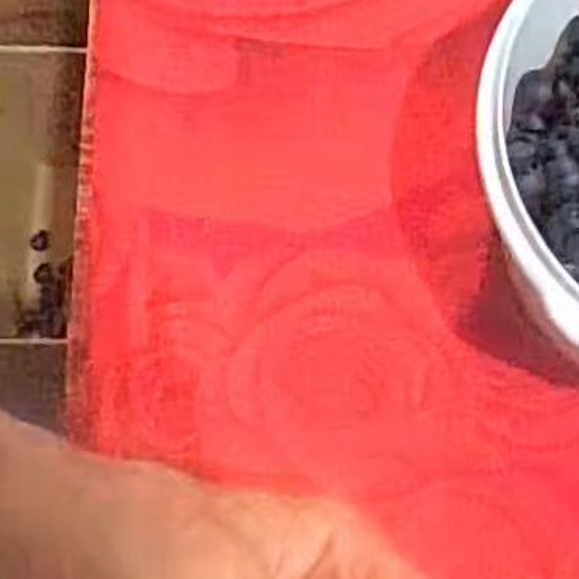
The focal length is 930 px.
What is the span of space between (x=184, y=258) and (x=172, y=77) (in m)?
0.073

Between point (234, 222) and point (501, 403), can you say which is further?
point (234, 222)

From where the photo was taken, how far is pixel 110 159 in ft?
1.180

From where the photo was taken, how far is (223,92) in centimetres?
36.0

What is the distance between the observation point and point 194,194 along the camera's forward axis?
1.140 ft

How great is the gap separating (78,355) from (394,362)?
0.112m

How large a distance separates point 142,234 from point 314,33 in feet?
0.331

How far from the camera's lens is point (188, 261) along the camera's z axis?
34.0 centimetres

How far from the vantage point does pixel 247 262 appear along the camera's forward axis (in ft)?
1.100

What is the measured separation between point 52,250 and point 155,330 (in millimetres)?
558

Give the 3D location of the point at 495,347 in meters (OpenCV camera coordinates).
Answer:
(0.072, 0.020, 0.317)

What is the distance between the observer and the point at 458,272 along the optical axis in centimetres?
32.7

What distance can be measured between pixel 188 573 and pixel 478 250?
0.165m

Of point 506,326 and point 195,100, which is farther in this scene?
point 195,100

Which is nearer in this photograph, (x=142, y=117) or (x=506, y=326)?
(x=506, y=326)

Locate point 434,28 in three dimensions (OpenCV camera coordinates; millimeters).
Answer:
(56, -99, 357)

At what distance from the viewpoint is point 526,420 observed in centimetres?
30.6

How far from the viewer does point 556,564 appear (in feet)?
0.945

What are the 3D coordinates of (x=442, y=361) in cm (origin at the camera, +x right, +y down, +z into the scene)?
(5.3, 2.5, 31.8)

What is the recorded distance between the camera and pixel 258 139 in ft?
1.156

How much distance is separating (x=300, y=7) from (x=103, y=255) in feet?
0.396
